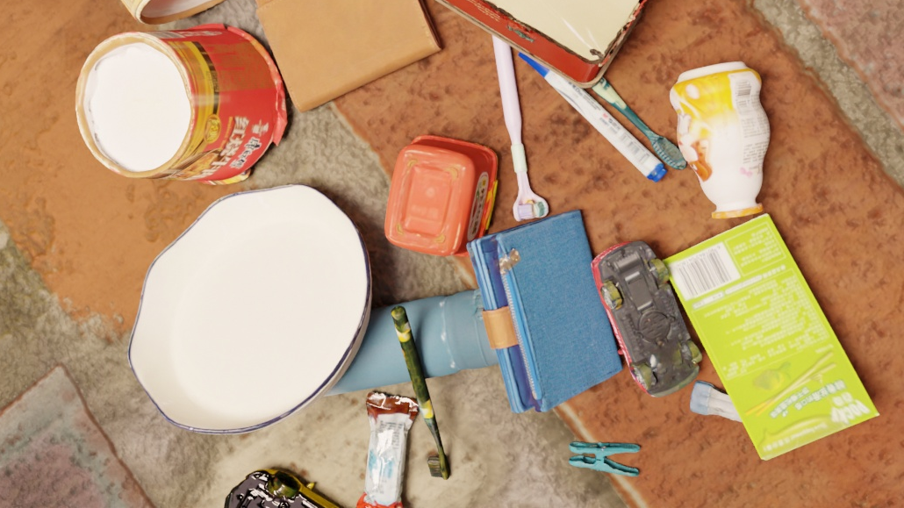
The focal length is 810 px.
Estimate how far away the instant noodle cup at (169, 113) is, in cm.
64.2
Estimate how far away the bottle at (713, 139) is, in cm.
57.5
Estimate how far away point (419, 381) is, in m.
0.61
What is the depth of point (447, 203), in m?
0.58
